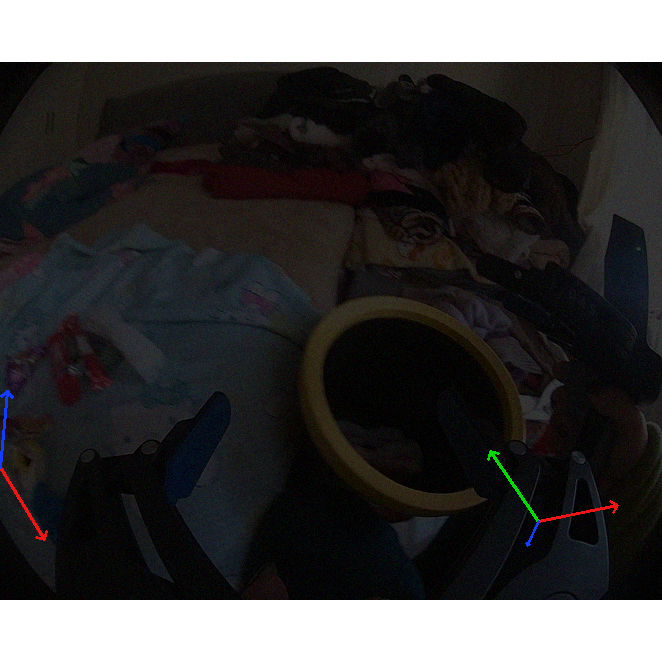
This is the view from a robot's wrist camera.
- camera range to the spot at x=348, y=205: 83.0 centimeters
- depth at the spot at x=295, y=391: 25.5 centimeters
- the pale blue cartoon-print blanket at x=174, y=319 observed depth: 25.2 centimeters
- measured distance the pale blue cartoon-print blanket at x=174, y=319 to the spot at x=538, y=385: 77.6 centimeters
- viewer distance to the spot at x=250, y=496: 16.8 centimeters
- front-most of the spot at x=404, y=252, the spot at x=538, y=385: the spot at x=538, y=385
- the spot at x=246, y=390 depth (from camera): 22.5 centimeters
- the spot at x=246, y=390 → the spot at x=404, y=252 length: 69.9 centimeters
